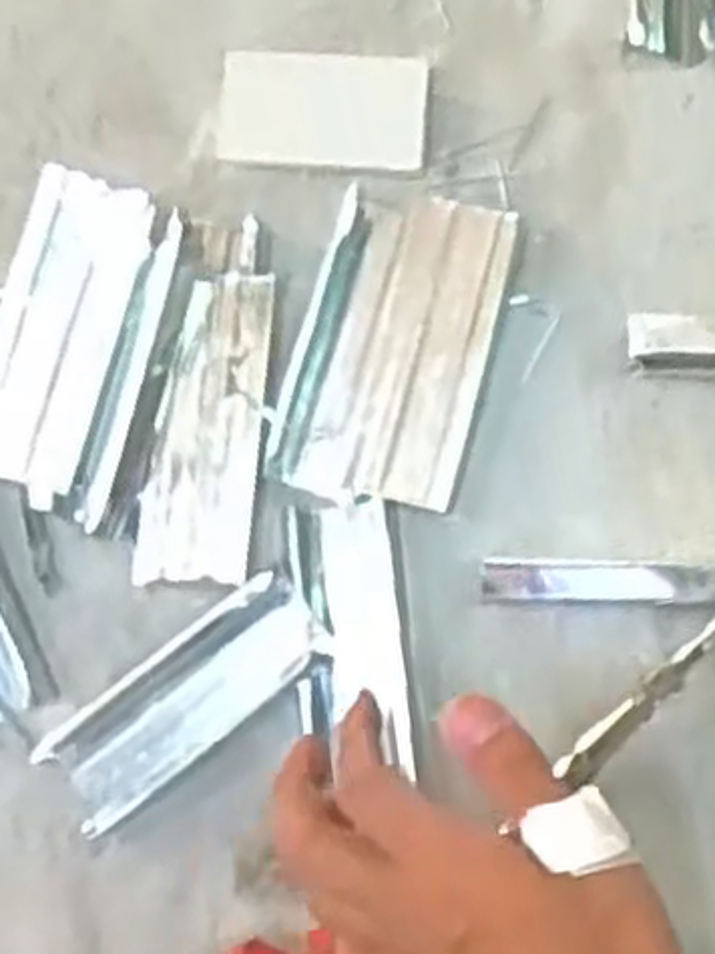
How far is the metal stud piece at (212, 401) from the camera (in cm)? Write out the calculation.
Edges: (247, 215), (200, 582)
Real size ≈ 16.6 cm
Size in pixels = √((247 − 200)² + (582 − 215)²) = 370 px
Focal length ≈ 1410 px
Distance from the camera = focal length × real size / size in pixels = 1410 × 16.6 / 370 = 63.3 cm
